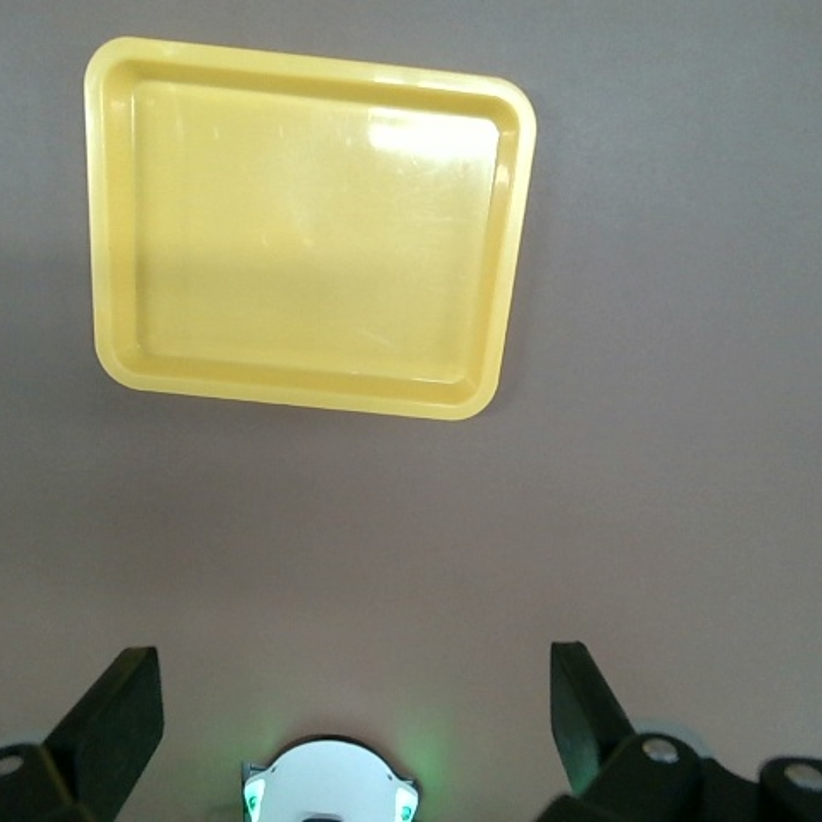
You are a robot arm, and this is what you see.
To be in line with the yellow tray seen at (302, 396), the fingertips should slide 2.6 inches left.
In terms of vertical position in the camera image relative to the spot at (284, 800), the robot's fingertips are further up.
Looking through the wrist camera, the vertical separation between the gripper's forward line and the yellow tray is 1.1 inches up.
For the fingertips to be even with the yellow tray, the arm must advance 15.7 inches.
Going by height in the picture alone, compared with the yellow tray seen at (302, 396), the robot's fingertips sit lower.
